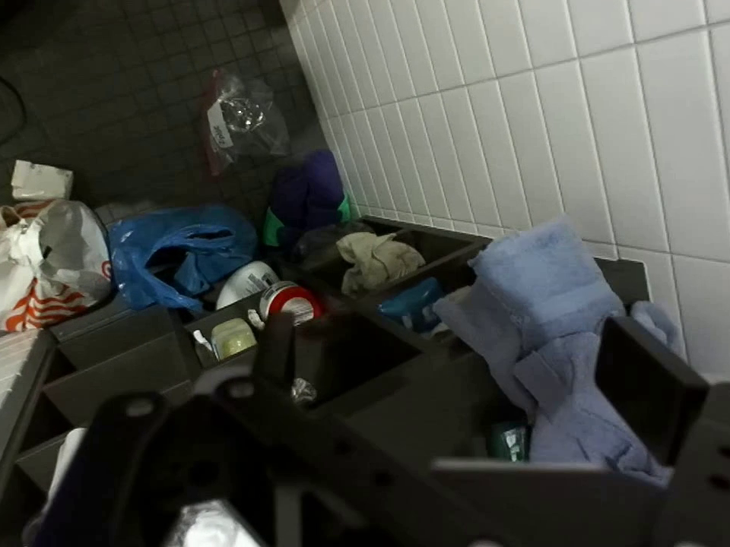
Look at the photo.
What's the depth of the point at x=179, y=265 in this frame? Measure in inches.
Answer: 48.0
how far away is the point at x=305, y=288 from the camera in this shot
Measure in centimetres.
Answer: 107.9
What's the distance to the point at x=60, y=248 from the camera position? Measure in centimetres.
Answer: 105.6
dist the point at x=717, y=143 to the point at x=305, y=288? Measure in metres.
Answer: 0.721
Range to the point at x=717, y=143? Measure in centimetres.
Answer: 53.0
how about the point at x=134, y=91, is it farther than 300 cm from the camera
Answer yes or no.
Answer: no
